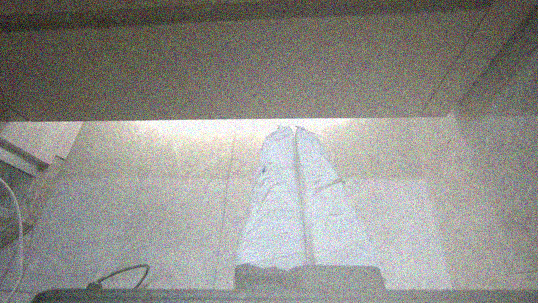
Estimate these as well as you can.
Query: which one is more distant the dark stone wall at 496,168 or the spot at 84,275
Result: spot at 84,275
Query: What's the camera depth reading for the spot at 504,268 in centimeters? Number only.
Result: 47.2
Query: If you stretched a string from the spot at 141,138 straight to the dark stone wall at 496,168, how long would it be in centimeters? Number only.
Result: 93.0
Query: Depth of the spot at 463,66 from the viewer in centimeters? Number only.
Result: 49.5
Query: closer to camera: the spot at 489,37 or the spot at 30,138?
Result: spot at 489,37
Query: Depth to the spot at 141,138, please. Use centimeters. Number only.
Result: 89.0
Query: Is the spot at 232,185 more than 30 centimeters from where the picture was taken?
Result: Yes.
